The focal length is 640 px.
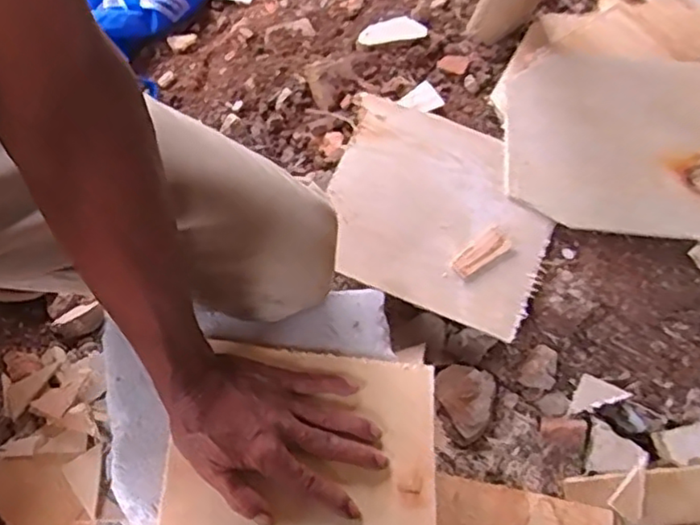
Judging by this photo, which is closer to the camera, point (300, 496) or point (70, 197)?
point (70, 197)

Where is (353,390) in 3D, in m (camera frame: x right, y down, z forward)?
(0.001, 0.106, 0.532)

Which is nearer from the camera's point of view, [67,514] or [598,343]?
[67,514]

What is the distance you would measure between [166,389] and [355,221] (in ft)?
0.976

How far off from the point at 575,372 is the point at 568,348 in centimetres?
2.5

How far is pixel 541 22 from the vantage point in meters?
0.842

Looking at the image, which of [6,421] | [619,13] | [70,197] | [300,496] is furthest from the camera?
[619,13]

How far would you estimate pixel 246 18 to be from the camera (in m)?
0.923

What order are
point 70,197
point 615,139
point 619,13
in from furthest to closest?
point 619,13 → point 615,139 → point 70,197

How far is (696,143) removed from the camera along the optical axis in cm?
75.0

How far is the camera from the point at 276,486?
1.541ft

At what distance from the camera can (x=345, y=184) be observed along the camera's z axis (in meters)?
0.706

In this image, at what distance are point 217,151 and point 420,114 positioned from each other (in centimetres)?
32.8

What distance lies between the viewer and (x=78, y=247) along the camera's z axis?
33.6cm

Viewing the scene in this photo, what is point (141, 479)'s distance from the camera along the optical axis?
1.549 ft

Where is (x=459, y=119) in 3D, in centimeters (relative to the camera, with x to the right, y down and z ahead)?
(12.0, -16.2, 78.6)

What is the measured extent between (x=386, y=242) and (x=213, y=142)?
234mm

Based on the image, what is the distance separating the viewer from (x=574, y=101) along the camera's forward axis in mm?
784

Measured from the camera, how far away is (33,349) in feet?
2.089

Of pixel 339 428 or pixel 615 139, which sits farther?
pixel 615 139

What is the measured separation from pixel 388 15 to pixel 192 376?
0.631 meters

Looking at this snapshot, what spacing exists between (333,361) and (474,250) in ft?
0.707

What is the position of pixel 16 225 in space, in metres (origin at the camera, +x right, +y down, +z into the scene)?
(-0.234, -0.027, 0.423)
